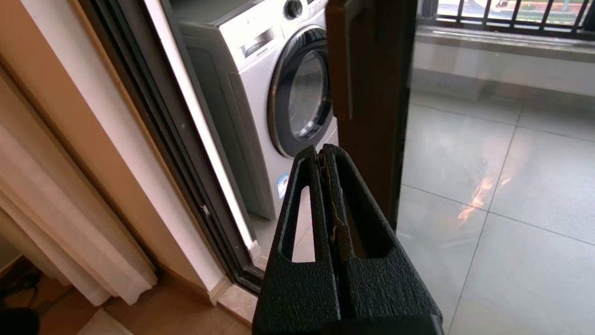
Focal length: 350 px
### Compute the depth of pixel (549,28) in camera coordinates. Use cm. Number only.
162

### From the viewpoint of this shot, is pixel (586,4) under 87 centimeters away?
No.

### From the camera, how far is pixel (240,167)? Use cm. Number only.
131

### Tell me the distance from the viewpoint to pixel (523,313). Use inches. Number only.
43

